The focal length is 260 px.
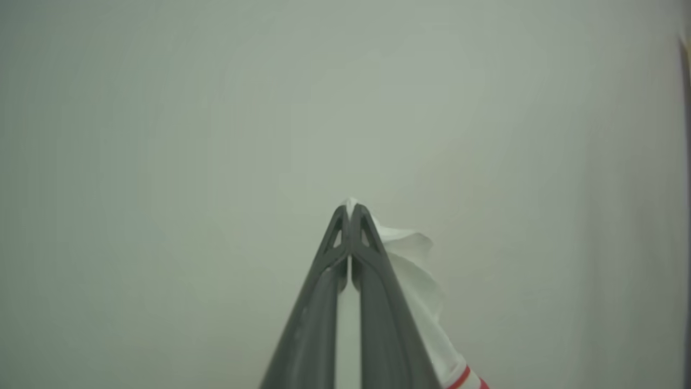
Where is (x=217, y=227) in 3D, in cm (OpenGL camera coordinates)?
(-16.2, -2.7, -33.1)

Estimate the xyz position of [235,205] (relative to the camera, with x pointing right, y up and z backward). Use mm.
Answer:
(-143, 2, -340)

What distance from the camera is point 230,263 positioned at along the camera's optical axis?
32.4 cm

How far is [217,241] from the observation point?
32.7cm

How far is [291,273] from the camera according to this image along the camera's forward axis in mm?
347

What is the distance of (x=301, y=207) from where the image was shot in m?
0.355

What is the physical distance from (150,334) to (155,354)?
0.022 meters

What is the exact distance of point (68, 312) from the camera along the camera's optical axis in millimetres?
248

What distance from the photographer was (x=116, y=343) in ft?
0.849

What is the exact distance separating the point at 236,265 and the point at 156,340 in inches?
4.34

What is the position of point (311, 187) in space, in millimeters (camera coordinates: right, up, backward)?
(-47, 27, -359)

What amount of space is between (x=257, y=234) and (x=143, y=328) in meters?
0.154

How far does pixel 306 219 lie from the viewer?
0.356m

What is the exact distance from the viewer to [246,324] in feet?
1.027

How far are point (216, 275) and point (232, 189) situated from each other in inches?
4.30

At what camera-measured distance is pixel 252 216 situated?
34.1 centimetres

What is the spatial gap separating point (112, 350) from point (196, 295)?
0.300ft
